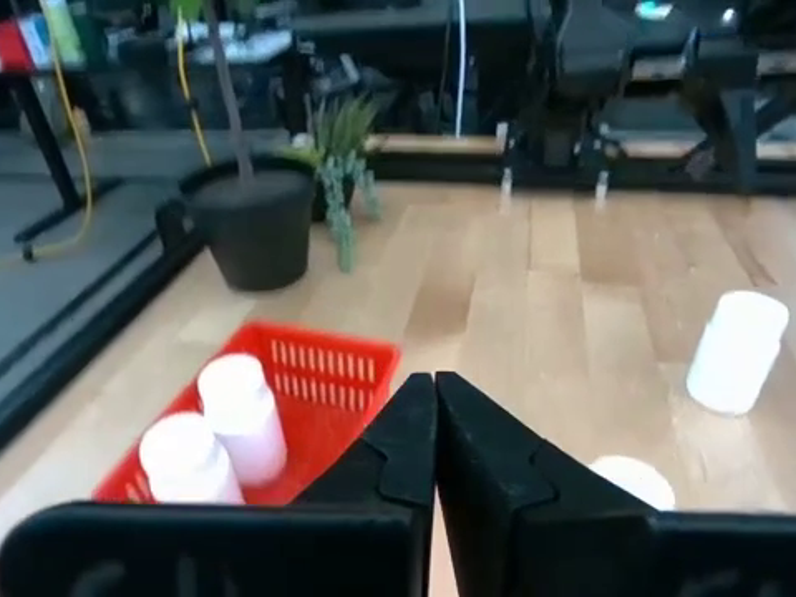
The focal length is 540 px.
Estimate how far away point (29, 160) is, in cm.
347.1
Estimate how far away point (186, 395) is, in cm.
31.3
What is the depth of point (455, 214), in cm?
60.4
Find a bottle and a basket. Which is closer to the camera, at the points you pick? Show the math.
Bottle: at (236, 392), depth ≈ 29.0 cm
Basket: at (327, 370), depth ≈ 35.4 cm
Depths: 29.0 < 35.4
Answer: bottle
